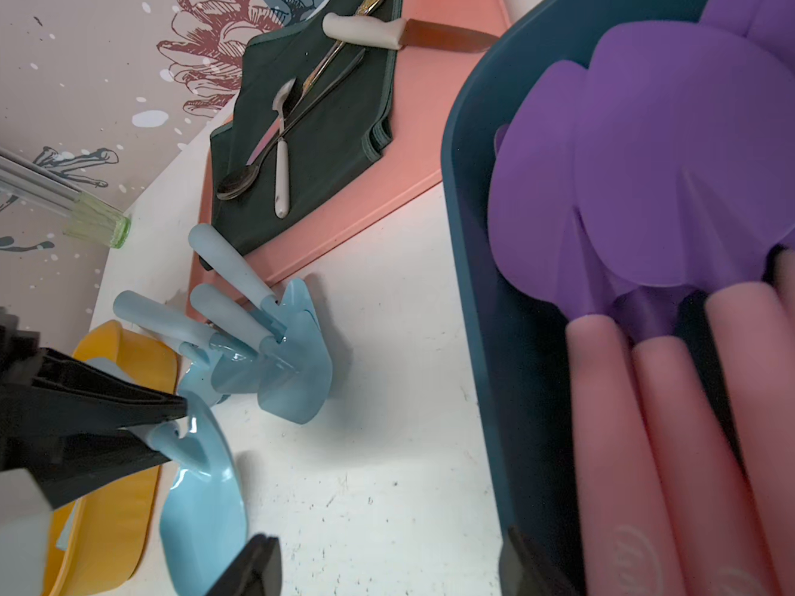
**Question:** Is it a move to the right to line the TCP up with the pink tray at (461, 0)? Return a boolean.
**Answer:** true

**Question:** Relative move from jaws to the knife at (357, 30)?
**Answer:** left: 2.8 cm, up: 14.4 cm, forward: 35.1 cm

**Question:** If the end effector travels 57 cm straight along where it's pointed, does it stop short of the pink tray? Return a boolean.
**Answer:** false

